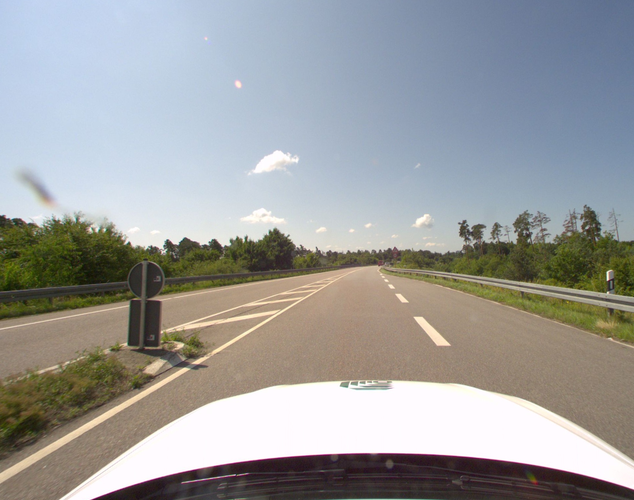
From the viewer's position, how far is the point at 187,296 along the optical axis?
1537cm

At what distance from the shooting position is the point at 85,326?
8594 millimetres

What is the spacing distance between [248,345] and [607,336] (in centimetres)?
688

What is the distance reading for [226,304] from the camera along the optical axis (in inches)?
471

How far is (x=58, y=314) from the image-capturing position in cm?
1063

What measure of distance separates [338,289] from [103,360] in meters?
13.5

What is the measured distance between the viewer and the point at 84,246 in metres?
17.1

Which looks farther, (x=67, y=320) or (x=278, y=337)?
(x=67, y=320)

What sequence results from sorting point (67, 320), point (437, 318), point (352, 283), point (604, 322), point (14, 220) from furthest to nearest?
1. point (14, 220)
2. point (352, 283)
3. point (67, 320)
4. point (437, 318)
5. point (604, 322)

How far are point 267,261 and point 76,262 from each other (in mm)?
25330

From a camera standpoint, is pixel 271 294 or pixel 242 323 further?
pixel 271 294

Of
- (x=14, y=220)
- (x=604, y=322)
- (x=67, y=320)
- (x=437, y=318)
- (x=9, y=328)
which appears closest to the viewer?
(x=604, y=322)

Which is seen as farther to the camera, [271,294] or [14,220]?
[14,220]

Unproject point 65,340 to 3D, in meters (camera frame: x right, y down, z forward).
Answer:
(-4.94, 1.81, 7.14)

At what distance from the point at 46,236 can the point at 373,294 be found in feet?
49.9

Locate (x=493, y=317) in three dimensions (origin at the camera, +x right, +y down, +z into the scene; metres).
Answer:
(4.67, 1.77, 7.86)

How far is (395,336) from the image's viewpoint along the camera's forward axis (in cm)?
623

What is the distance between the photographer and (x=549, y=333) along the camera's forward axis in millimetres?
5883

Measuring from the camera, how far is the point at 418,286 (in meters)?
18.3

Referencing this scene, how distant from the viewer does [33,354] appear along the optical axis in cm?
606

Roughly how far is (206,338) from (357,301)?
647cm

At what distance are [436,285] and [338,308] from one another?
10814 mm

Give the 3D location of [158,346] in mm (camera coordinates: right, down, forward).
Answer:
(-2574, 1594, 5699)
